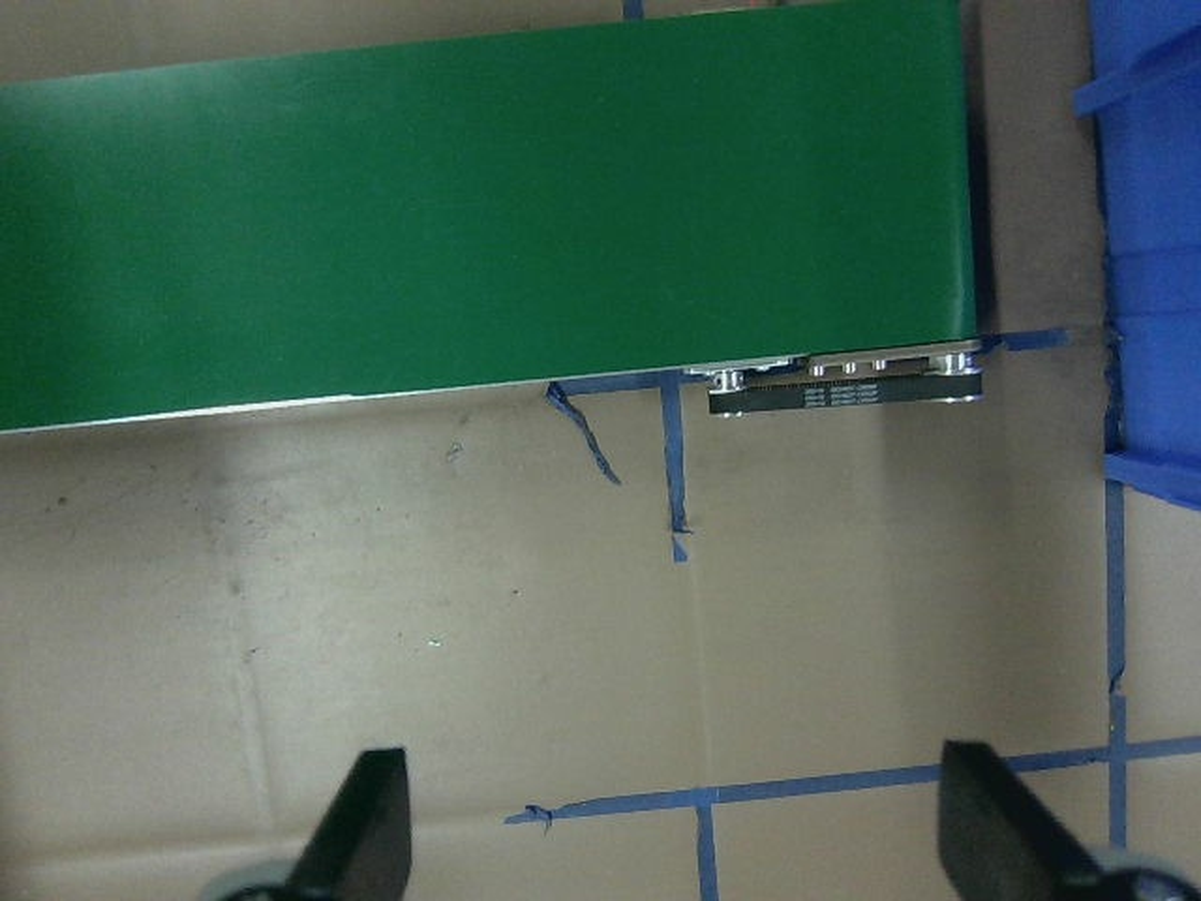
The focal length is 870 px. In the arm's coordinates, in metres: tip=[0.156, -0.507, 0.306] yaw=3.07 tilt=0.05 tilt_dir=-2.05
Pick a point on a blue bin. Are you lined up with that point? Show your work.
Blue bin: pixel (1145, 94)
Spot straight below the gripper: (617, 519)
Gap right in the picture ≈ 0.253 m
Gap up in the picture ≈ 0.203 m
Picture right, in the arm's axes = (cos(yaw), sin(yaw)) = (cos(3.07), sin(3.07)) = (-0.997, 0.072)
Picture up, in the arm's axes = (-sin(yaw), cos(yaw)) = (-0.072, -0.997)
Move = gap right × picture right + gap up × picture up = 0.253 × (-0.997, 0.072) + 0.203 × (-0.072, -0.997) = (-0.267, -0.184) m
Goal = tip + move = (0.156, -0.507) + (-0.267, -0.184) = (-0.111, -0.691) m
Length of the move = √((-0.267)² + (-0.184)²) = 0.324 m
Lined up (within 0.02 m)? 0.324 ≥ 0.02, so no
